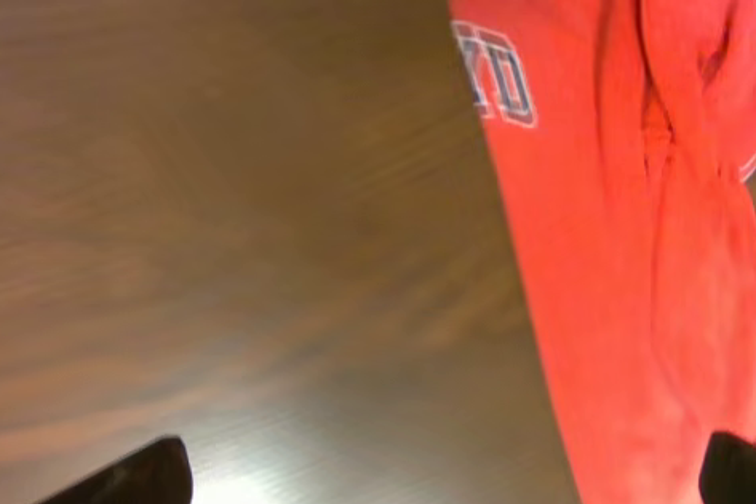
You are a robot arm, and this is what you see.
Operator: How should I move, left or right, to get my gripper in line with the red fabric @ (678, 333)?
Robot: right
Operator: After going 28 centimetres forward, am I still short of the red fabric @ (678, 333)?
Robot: no
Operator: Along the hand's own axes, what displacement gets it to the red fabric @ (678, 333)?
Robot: right: 14.2 centimetres, then down: 8.5 centimetres, then forward: 20.2 centimetres
